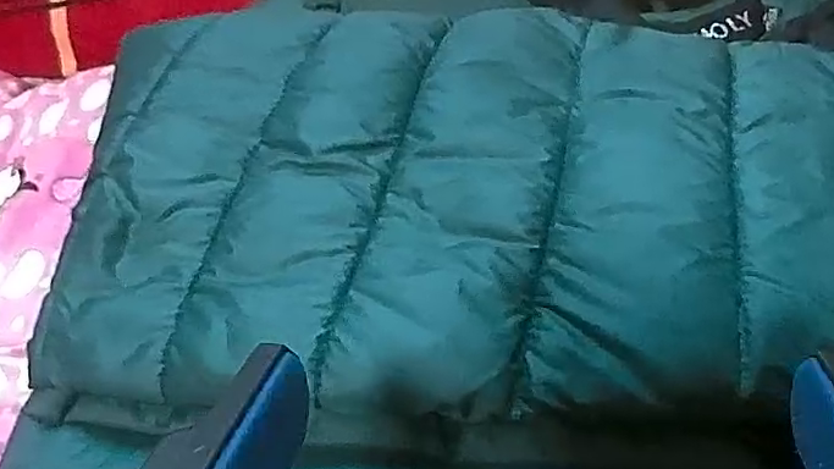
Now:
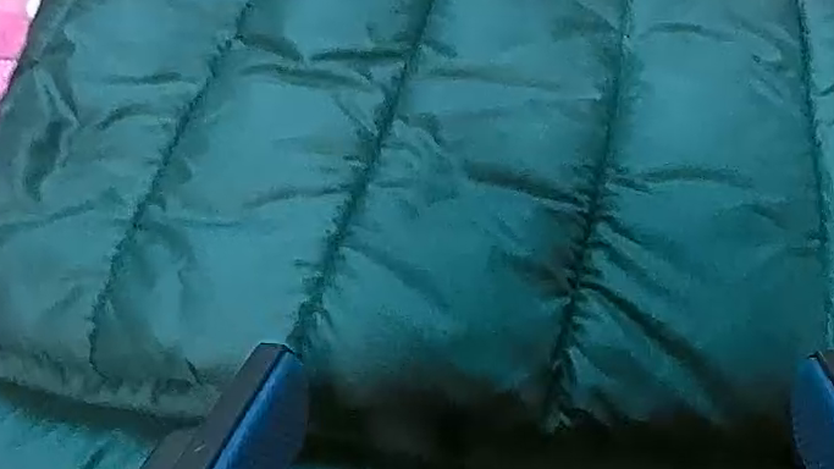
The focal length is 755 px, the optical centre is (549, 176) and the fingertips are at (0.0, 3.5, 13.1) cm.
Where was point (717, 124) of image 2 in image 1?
[647, 166]
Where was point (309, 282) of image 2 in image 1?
[324, 319]
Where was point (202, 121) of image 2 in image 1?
[239, 208]
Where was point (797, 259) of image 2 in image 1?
[710, 267]
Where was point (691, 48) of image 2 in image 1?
[628, 108]
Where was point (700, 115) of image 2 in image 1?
[633, 161]
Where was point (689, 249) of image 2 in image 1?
[619, 268]
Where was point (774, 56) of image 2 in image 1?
[698, 106]
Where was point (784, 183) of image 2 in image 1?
[699, 207]
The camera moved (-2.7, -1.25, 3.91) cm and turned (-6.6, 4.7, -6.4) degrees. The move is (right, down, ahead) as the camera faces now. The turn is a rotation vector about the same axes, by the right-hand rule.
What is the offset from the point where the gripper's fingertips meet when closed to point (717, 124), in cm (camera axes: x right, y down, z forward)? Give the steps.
Match in image 1: (647, 166)
Lens distortion: small
With the camera's turn undone = (647, 166) rotated by (6.6, -4.7, 6.4) degrees = (590, 87)
Parallax in x = 590 - 717 = -127 px
Pixels from centre = 590 - 549 = 41 px
Depth = (focal length × move right - pixels from centre × move ahead) / parallax = (755 × (-2.7) - 41 × 3.91) / (-127) = (-2038.5 - 160.31) / (-127) = -2198.81 / (-127) = 17.3 cm
Right of the camera = (x - centre x) × depth / focal length = (717 - 549) × 17.3 / 755 = 3.8 cm
Down from the camera = (y - centre y) × depth / focal length = (124 - 176) × 17.3 / 755 = -1.2 cm
Offset = (right, down, depth) - fingertips = (3.8, -1.2, 17.3) - (0.0, 3.5, 13.1) = (3.8, -4.7, 4.2) cm
Between the fingers? no
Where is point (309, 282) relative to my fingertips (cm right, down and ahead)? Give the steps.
Match in image 1: (324, 319)
Lens distortion: small
With the camera's turn undone = (324, 319) rotated by (6.6, -4.7, 6.4) degrees = (248, 204)
Parallax in y = 204 - 282 = -78 px
Pixels from centre = 204 - 176 = 28 px
Depth = (focal length × move down - pixels from centre × move ahead) / parallax = (755 × (-1.25) - 28 × 3.91) / (-78) = (-943.75 - 109.48) / (-78) = -1053.23 / (-78) = 13.5 cm
Right of the camera ≈ -4.5 cm
Down from the camera ≈ 2.0 cm
Offset = (right, down, depth) - fingertips = (-4.5, 2.0, 13.5) - (0.0, 3.5, 13.1) = (-4.5, -1.5, 0.4) cm
Between the fingers? maybe
